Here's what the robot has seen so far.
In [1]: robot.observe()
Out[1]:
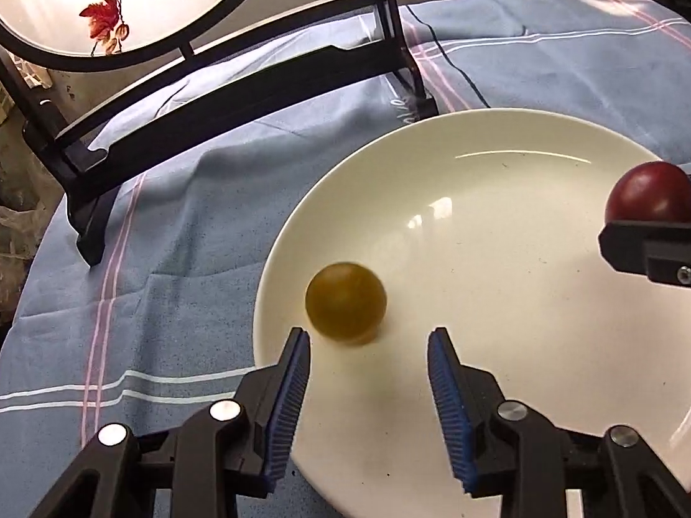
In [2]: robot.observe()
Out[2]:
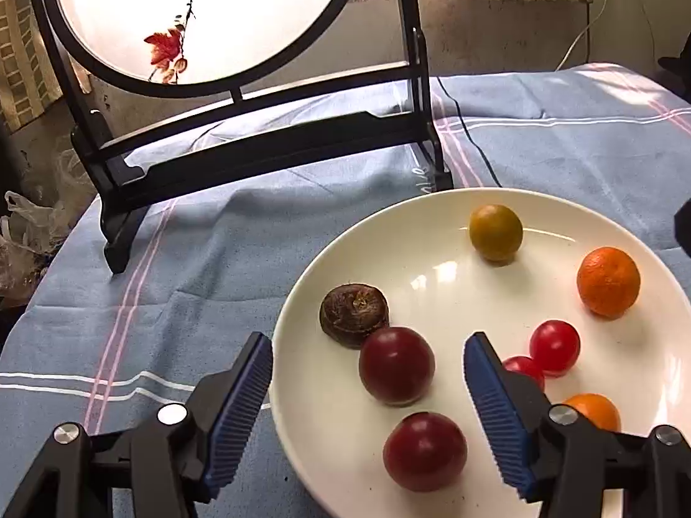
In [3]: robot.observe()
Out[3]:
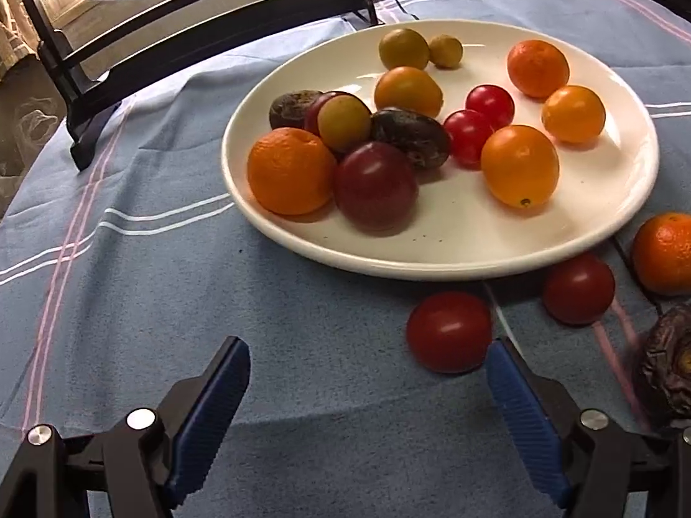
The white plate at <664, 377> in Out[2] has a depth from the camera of one hundred sixty-four millimetres.
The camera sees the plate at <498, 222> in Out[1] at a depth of two hundred eighteen millimetres.
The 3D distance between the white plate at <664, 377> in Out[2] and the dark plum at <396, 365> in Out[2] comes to one hundred sixty-three millimetres.
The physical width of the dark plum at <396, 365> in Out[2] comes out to forty millimetres.
